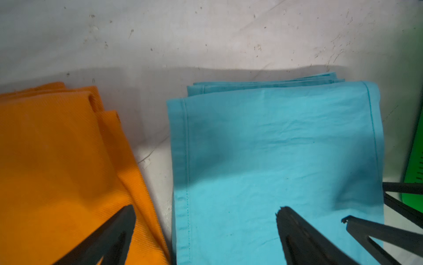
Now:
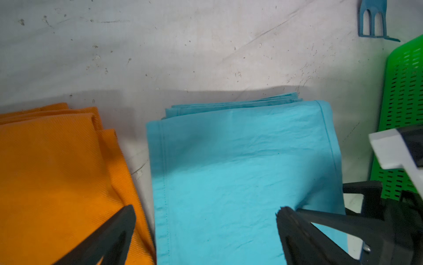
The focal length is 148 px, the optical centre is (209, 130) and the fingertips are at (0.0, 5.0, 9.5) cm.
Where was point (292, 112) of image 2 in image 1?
[332, 94]
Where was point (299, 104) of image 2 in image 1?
[341, 85]
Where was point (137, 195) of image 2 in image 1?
[145, 185]
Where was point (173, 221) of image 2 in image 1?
[194, 213]
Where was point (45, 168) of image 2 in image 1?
[42, 155]
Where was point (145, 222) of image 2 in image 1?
[155, 214]
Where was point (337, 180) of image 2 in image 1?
[378, 175]
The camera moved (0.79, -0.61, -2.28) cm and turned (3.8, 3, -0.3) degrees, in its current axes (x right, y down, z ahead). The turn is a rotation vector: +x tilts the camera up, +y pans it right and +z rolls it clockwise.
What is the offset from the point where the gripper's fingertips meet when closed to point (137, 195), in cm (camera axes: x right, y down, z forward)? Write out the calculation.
Same point in image 1: (145, 185)
Lens distortion: small
Corrected for the turn = (145, 185) rotated by (-3.8, -3, 0.3) degrees = (133, 198)
Parallax in x = 133 − 137 = -4 px, too small to triangulate
Estimated depth ≈ 15.7 cm
Right of the camera ≈ -7.7 cm
Down from the camera ≈ 6.4 cm
Offset = (right, down, depth) − fingertips = (-7.7, 6.4, 15.7) − (0.0, 5.0, 9.5) = (-7.7, 1.4, 6.2) cm
Is that point where the fingertips would close? no
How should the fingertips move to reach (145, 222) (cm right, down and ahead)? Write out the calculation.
Same point in image 1: (155, 214)
Lens distortion: small
Corrected for the turn = (155, 214) rotated by (-3.8, -3, 0.3) degrees = (143, 229)
Parallax in y = 229 − 222 = 7 px, too small to triangulate
Estimated depth ≈ 16.2 cm
Right of the camera ≈ -7.0 cm
Down from the camera ≈ 9.4 cm
Offset = (right, down, depth) − fingertips = (-7.0, 9.4, 16.2) − (0.0, 5.0, 9.5) = (-7.0, 4.4, 6.7) cm
Is that point where the fingertips would close? no
